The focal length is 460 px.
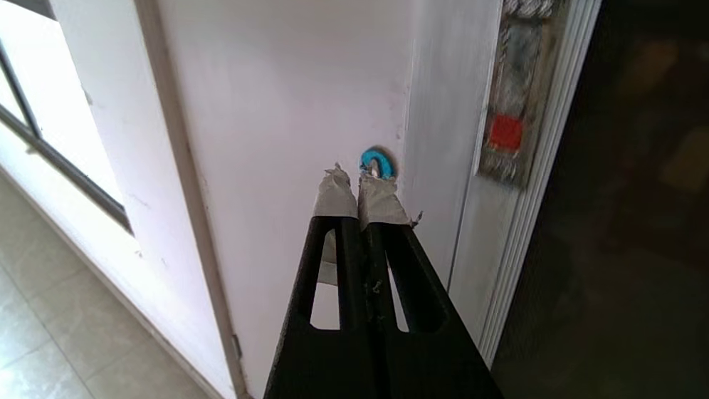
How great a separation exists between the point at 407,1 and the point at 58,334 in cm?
201.9

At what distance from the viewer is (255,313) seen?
1018mm

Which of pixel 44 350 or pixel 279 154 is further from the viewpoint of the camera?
pixel 44 350

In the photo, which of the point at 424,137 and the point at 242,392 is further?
the point at 242,392

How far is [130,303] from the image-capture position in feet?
5.998

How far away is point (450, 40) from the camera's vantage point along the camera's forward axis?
0.401 m

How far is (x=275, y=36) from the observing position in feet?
1.885

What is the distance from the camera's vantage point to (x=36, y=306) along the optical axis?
192.5 centimetres

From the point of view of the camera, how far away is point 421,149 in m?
0.478

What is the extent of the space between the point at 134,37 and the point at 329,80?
42.7 centimetres

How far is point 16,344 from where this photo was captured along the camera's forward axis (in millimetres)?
1773

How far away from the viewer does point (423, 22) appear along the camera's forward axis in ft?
1.356

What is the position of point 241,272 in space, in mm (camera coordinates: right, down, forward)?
(-243, 156, 973)

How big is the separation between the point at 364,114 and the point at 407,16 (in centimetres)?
12.6

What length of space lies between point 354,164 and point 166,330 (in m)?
1.293

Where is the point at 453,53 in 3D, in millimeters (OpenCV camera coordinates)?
(84, -125, 404)

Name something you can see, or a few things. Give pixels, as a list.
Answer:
- door (664, 232)
- latch (507, 131)

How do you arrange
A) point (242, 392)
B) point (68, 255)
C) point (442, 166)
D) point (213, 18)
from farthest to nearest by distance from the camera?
point (68, 255) → point (242, 392) → point (213, 18) → point (442, 166)
